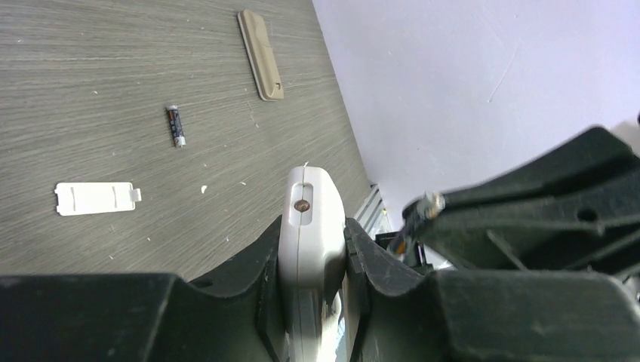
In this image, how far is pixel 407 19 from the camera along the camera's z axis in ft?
2.295

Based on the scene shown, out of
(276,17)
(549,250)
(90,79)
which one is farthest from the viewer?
(276,17)

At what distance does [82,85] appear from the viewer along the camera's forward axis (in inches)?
10.28

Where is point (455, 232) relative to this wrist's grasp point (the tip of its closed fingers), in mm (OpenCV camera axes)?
(67, 6, 4)

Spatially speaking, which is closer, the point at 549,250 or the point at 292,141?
the point at 549,250

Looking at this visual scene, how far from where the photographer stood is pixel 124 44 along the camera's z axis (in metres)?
0.302

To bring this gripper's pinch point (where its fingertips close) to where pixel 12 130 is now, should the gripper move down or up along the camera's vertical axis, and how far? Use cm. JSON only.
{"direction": "up", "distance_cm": 5.3}

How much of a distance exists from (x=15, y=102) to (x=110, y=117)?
6.3 cm

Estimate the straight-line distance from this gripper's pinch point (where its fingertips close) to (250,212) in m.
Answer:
0.277

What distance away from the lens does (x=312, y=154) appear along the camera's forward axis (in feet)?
1.938

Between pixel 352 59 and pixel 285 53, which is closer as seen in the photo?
pixel 285 53

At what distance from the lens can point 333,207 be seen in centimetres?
11.0

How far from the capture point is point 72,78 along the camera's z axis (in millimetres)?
256

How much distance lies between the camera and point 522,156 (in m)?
0.704

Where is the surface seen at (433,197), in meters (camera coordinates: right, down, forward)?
(0.053, 0.007, 0.153)

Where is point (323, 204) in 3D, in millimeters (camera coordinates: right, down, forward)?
(1, 7, 106)

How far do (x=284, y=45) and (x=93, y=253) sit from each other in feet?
1.522

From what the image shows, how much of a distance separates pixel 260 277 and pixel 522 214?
0.136m

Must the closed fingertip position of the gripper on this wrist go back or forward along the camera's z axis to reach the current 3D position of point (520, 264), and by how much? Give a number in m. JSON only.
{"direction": "forward", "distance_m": 0.022}

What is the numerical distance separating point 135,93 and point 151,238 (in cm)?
13.5

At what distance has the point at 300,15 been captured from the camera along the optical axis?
0.673 m

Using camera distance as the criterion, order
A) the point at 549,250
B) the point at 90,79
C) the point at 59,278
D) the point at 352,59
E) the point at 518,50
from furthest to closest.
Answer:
1. the point at 352,59
2. the point at 518,50
3. the point at 90,79
4. the point at 549,250
5. the point at 59,278

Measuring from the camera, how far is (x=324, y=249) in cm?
9.6

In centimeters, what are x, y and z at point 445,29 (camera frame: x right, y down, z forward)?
(26.4, -32.0, 68.0)

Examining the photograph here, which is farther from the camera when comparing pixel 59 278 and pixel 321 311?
pixel 321 311

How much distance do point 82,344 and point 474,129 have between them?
796mm

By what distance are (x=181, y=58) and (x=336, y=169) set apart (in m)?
0.376
